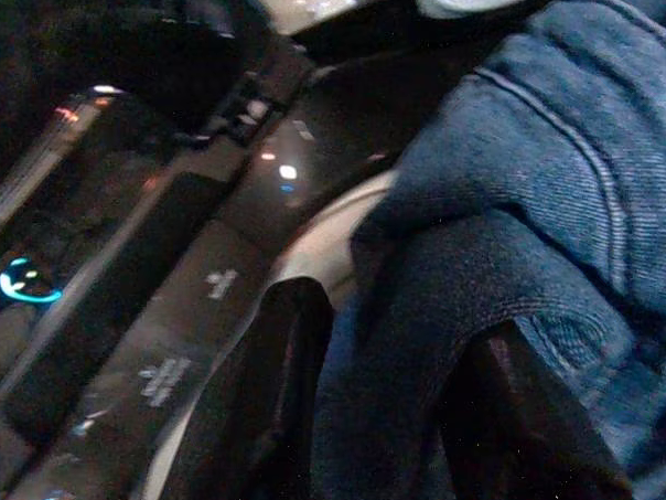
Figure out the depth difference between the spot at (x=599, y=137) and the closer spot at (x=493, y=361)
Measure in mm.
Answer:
30 mm
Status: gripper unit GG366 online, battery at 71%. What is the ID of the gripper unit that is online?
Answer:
GG366
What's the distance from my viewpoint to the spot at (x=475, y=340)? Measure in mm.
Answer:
70 mm
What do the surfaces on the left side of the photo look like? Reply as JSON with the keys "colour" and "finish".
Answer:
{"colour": "dark brown to black", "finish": "shiny in places, with light reflections"}
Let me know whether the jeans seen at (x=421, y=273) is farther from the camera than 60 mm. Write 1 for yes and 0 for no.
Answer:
1
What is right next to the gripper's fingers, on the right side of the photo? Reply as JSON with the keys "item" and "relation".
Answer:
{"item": "blue fabric with stitched seams", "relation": "next to the gripper's fingers"}
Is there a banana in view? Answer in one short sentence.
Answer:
No, there is no banana in view.
